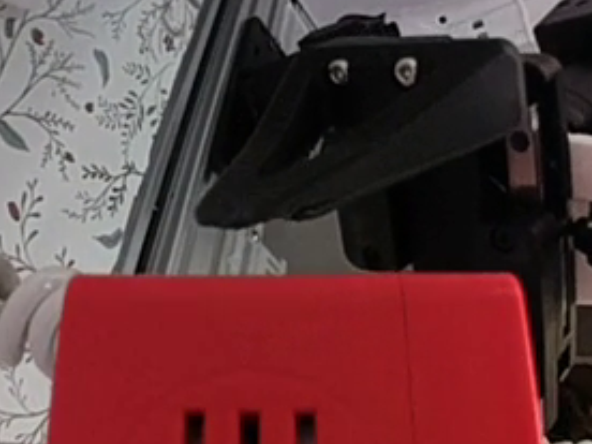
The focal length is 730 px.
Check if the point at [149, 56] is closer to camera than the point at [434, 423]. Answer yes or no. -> no
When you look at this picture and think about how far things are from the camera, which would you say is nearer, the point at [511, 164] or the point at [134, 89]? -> the point at [511, 164]
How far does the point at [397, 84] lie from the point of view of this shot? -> about 17.8 centimetres
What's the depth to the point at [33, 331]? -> about 14.8 centimetres
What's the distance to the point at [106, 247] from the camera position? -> about 43.5 centimetres
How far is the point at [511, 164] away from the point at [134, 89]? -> about 35.9 centimetres
